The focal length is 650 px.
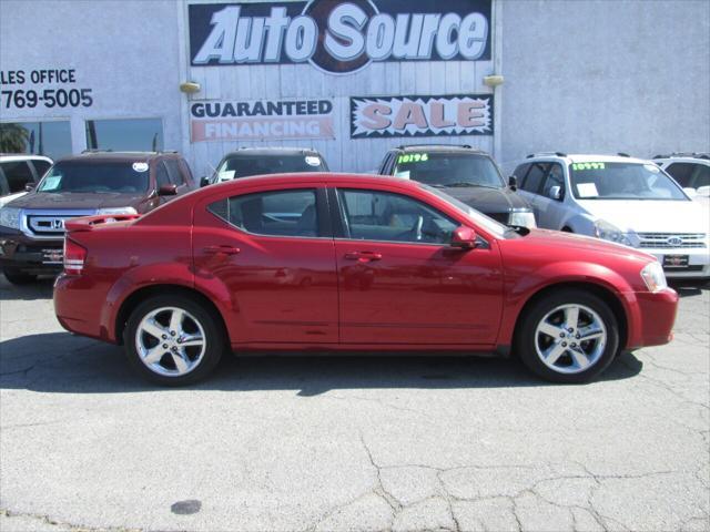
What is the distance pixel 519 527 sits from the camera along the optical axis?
3062mm

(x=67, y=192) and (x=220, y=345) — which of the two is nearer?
(x=220, y=345)

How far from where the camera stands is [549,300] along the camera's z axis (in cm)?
478

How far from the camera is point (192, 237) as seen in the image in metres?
4.81

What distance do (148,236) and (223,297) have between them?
75 centimetres

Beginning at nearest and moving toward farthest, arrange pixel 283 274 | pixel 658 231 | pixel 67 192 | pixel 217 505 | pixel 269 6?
pixel 217 505 < pixel 283 274 < pixel 658 231 < pixel 67 192 < pixel 269 6

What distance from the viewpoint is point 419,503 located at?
326 centimetres

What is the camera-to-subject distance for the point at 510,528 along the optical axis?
3.05 meters

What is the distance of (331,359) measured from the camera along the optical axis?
18.2 feet

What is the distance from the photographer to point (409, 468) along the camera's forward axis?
3623 millimetres

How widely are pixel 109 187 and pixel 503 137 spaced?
9.32 meters

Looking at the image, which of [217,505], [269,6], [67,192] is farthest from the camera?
[269,6]

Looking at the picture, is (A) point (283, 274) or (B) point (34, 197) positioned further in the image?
(B) point (34, 197)

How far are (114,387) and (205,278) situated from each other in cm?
113

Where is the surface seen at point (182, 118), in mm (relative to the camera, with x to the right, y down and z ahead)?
(-3931, -3375, 14734)

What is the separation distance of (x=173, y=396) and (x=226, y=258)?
1079mm

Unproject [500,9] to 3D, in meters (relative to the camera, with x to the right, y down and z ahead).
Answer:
(3.30, -5.81, 14.63)

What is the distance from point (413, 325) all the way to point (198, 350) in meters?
1.64

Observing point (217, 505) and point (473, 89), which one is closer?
point (217, 505)

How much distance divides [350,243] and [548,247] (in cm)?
149

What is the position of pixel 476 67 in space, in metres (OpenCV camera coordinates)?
(2.78, -4.55, 14.77)

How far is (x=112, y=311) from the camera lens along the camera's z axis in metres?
4.84

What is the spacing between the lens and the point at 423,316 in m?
4.78
